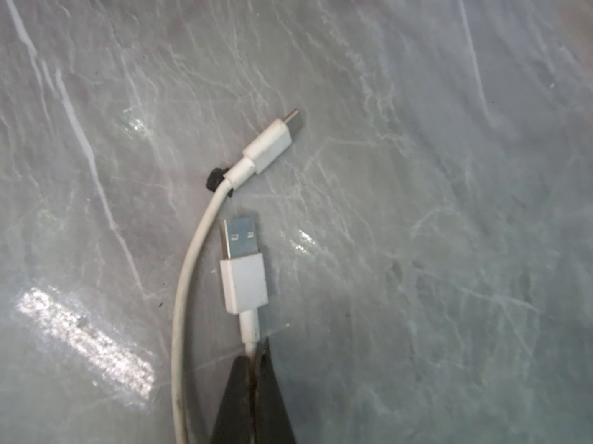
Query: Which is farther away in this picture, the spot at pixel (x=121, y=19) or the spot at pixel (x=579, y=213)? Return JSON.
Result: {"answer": "spot at pixel (x=579, y=213)"}
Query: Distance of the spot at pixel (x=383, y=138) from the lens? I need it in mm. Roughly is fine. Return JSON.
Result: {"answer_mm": 114}
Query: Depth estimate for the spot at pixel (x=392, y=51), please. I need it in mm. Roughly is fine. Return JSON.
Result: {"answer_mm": 116}
